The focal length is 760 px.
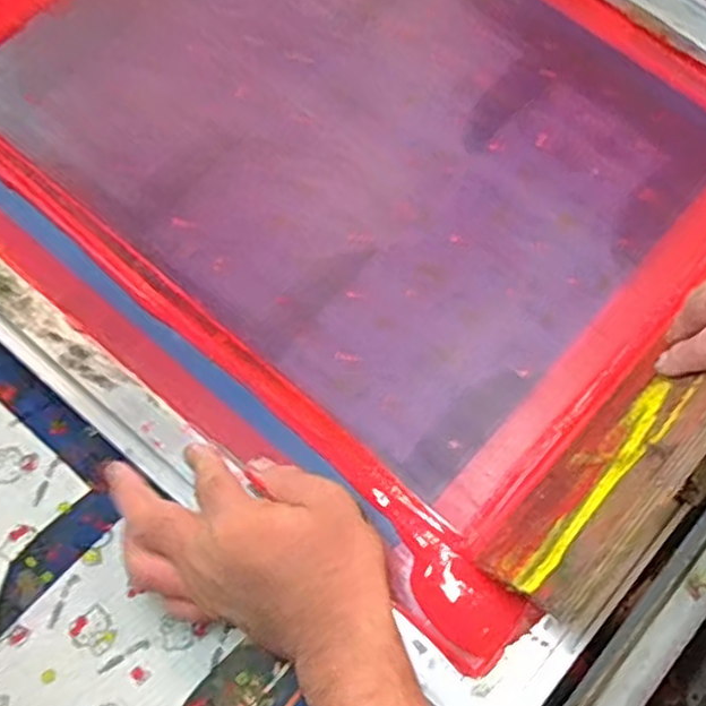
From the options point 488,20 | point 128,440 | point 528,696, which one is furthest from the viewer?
point 488,20

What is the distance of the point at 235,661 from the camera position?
479 mm

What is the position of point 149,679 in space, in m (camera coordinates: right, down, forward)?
(-0.117, 0.201, 0.485)

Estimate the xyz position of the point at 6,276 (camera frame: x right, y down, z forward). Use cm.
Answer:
(-22.5, -4.9, 57.2)

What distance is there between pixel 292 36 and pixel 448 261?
0.242 meters

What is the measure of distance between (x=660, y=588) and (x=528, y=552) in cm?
10.9

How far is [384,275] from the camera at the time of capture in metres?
0.553

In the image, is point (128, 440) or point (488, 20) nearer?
point (128, 440)

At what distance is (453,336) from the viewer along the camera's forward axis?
531 millimetres

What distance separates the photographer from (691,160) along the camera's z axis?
0.550 m

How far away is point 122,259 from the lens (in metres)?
0.593

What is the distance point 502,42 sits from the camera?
61.0 cm

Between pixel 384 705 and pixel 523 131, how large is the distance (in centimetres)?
42.2

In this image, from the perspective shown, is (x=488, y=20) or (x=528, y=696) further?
(x=488, y=20)

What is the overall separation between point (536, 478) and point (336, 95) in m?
0.343

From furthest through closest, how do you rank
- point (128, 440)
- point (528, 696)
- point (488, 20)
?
point (488, 20), point (128, 440), point (528, 696)

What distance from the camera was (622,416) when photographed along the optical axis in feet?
1.429

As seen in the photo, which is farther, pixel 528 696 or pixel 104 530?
pixel 104 530

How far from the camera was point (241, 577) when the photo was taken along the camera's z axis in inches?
16.29

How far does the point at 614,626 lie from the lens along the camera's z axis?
436 millimetres

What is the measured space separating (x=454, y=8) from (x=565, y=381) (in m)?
0.332

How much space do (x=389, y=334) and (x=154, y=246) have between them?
0.187m

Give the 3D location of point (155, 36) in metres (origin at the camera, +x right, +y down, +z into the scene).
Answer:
(-0.146, -0.249, 0.660)
